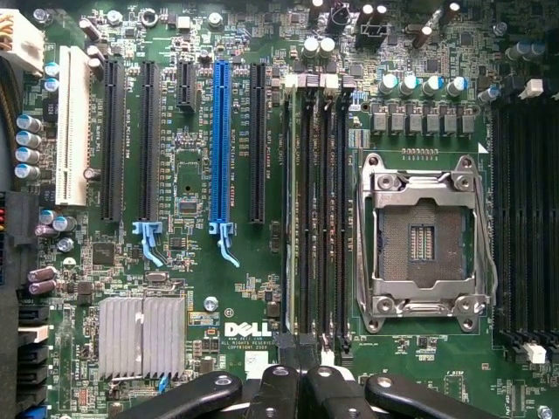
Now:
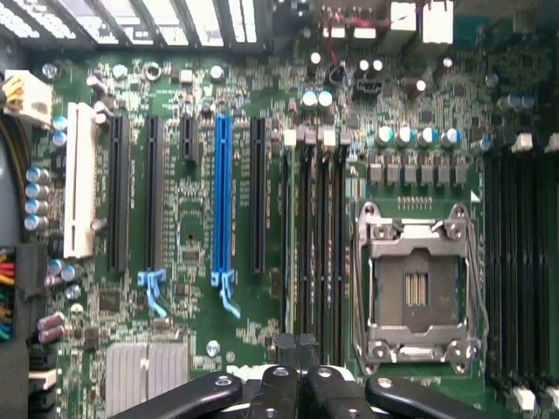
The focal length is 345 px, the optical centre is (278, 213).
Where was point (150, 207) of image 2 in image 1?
[146, 155]
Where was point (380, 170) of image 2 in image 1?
[384, 119]
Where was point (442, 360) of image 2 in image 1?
[449, 315]
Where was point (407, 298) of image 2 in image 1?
[413, 252]
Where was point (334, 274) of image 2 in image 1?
[336, 227]
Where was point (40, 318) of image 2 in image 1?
[31, 269]
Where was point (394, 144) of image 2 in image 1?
[399, 93]
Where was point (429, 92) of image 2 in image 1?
[434, 41]
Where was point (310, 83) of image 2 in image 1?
[312, 31]
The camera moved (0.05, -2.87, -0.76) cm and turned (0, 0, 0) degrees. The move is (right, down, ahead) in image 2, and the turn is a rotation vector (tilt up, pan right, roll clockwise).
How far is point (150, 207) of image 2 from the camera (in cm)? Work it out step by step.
In image 1: (146, 155)
Lens distortion: small
Without the rotation = (146, 155) rotated by (0, 0, 0) degrees = (146, 155)
Shift in y = 155 - 207 = -52 px
Pixels from centre = 155 - 213 = -58 px
Depth = (focal length · move down - pixels from centre · move ahead) / shift = (345 · (-2.87) - (-58) · (-0.76)) / (-52) = (-990.15 - 44.08) / (-52) = -1034.23 / (-52) = 19.9 cm
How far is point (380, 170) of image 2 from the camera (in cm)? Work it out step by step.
In image 1: (384, 119)
Lens distortion: small
Without the rotation = (384, 119) rotated by (0, 0, 0) degrees = (384, 119)
Shift in y = 119 - 170 = -51 px
Pixels from centre = 119 - 213 = -94 px
Depth = (focal length · move down - pixels from centre · move ahead) / shift = (345 · (-2.87) - (-94) · (-0.76)) / (-51) = (-990.15 - 71.44) / (-51) = -1061.59 / (-51) = 20.8 cm
